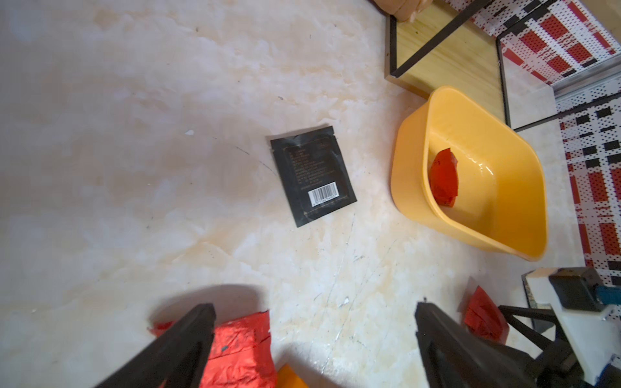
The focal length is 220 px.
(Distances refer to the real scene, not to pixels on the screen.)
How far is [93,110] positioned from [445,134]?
411 millimetres

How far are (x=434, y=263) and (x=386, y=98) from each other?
0.23 m

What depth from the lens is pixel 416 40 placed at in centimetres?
34.3

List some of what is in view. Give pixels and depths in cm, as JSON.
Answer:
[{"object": "yellow storage box", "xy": [413, 141], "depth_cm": 24.9}, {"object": "black barcode tea bag", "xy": [312, 175], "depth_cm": 23.7}]

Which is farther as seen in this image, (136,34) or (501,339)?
(501,339)

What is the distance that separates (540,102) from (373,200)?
0.57 m

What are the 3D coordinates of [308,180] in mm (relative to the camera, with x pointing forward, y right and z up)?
(234, -4, 12)

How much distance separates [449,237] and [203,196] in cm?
32.8

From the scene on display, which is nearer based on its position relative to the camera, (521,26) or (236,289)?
(236,289)

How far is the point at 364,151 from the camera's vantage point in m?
0.28

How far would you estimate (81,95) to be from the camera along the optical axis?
17.2 centimetres

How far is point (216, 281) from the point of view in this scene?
0.623 ft

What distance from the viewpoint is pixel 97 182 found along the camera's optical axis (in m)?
0.17

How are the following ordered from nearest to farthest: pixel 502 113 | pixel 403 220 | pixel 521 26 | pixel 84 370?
pixel 84 370 < pixel 403 220 < pixel 502 113 < pixel 521 26

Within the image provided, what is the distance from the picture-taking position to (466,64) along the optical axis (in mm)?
391

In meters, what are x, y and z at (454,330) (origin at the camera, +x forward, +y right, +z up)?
(0.075, 0.049, -0.045)

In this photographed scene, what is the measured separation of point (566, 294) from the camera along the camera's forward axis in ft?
0.69

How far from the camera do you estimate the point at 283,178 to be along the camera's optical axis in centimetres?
22.6
